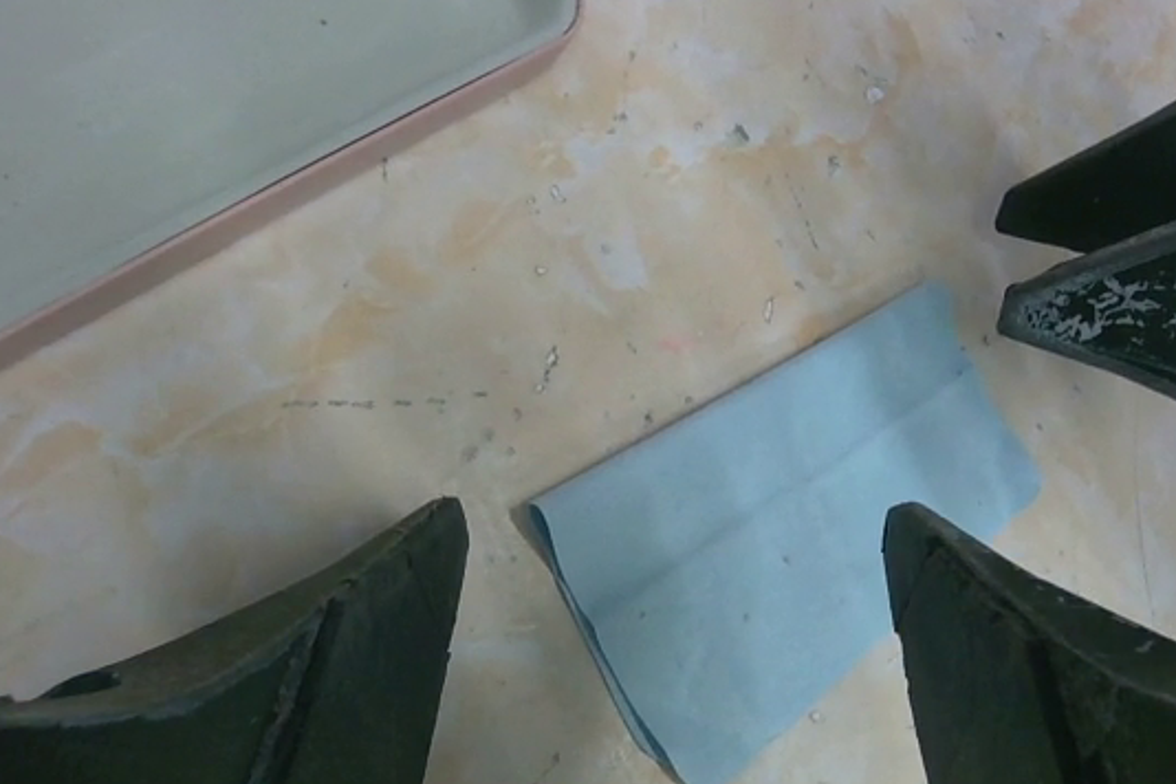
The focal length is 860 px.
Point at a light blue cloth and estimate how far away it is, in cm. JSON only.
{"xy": [714, 553], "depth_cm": 18.9}
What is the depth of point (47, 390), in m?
0.135
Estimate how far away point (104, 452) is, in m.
0.137
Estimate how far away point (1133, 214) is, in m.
0.235
